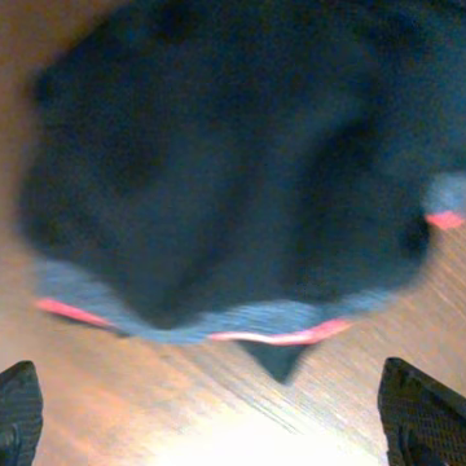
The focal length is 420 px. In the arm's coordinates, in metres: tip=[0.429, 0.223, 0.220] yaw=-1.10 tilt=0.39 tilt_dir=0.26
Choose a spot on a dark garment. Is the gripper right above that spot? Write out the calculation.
Dark garment: pixel (259, 148)
Where the gripper would land: (192, 288)
Offset right in the image: about 0.029 m
Offset up in the image: about 0.066 m
Image right, in the arm's axes = (cos(yaw), sin(yaw)) = (cos(-1.10), sin(-1.10)) = (0.454, -0.891)
Image up, in the arm's axes = (-sin(yaw), cos(yaw)) = (0.891, 0.454)
Move = offset right * image right + offset up * image up = 0.029 * (0.454, -0.891) + 0.066 * (0.891, 0.454) = (0.072, 0.004) m
Target = tip + move = (0.429, 0.223) + (0.072, 0.004) = (0.501, 0.227) m
Length of the move = sqrt(0.072^2 + 0.004^2) = 0.072 m
Lined up (within 0.02 m)? 0.072 >= 0.02, so no
